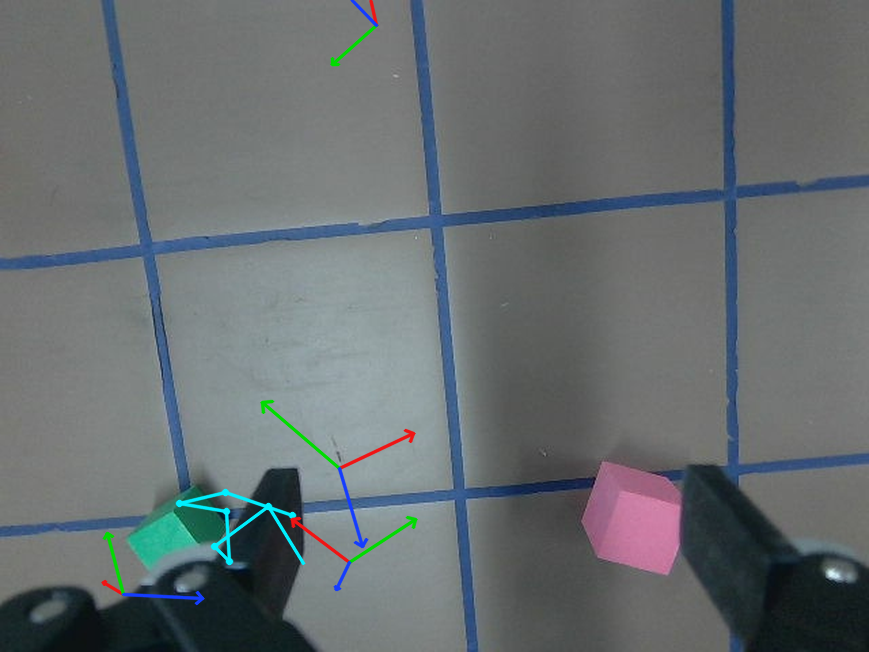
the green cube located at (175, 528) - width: 4 cm
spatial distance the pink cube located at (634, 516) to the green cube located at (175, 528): 36 cm
